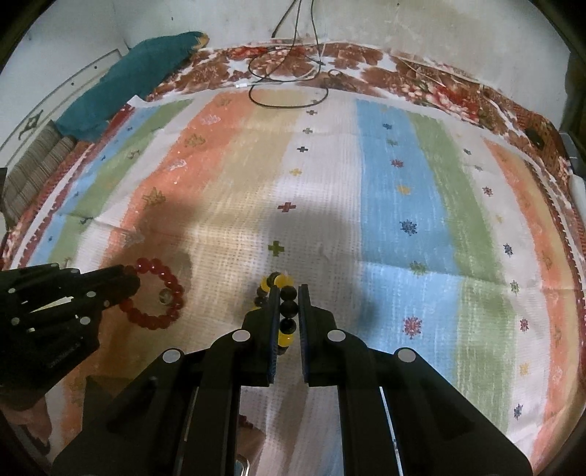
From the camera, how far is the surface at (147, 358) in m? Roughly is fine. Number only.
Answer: 0.17
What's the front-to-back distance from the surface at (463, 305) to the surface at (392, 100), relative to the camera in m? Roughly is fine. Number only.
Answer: 0.24
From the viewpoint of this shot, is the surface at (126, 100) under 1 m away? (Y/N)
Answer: Y
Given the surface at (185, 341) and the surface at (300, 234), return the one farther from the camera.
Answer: surface at (300, 234)
